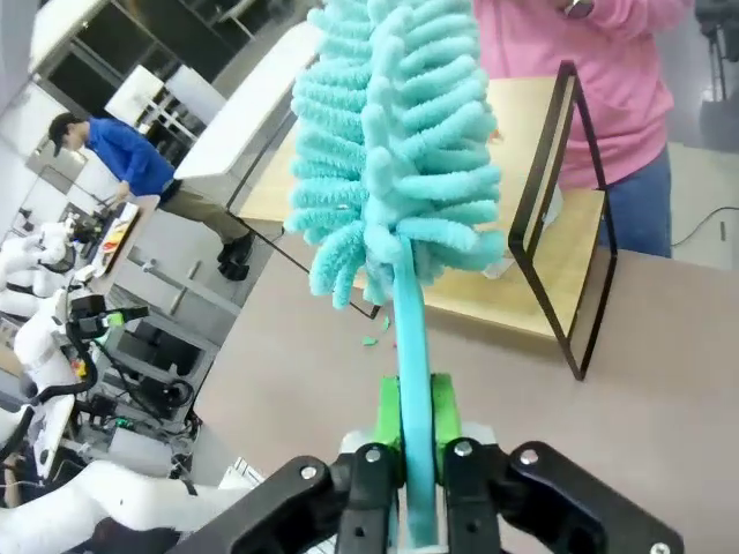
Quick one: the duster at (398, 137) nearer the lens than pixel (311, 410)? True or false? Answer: true
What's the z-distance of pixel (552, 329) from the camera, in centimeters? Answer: 37.2 cm
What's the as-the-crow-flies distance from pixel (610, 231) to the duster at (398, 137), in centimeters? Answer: 50.5 cm
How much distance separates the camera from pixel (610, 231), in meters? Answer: 0.508 m
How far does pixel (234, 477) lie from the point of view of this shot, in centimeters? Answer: 91.3 cm
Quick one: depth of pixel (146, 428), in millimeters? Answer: 2013 mm
